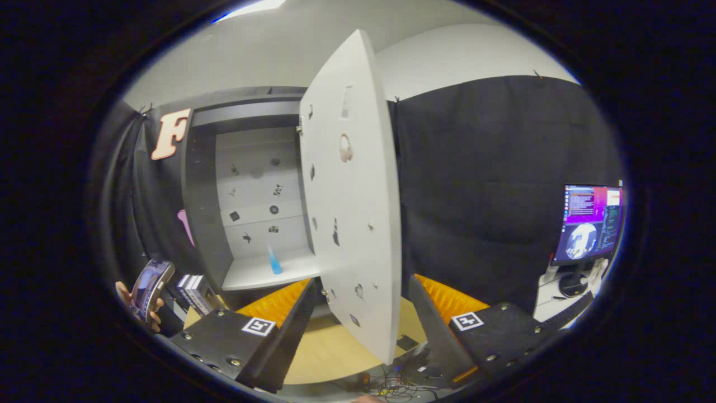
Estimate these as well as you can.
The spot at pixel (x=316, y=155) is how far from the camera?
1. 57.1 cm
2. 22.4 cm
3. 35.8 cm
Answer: 3. 35.8 cm
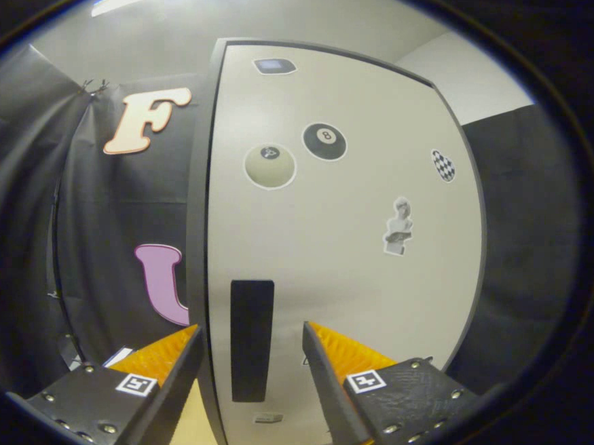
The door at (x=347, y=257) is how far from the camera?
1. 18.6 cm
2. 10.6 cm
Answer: 1. 18.6 cm
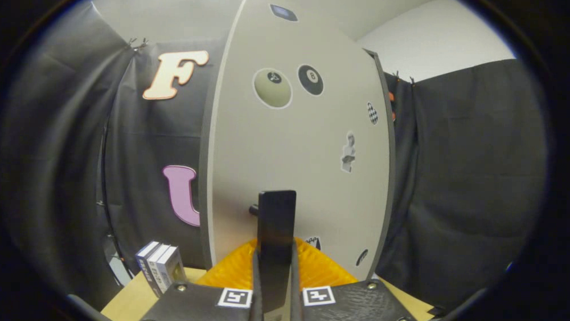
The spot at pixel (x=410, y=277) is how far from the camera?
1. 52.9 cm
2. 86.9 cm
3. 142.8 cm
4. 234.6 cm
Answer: 2. 86.9 cm
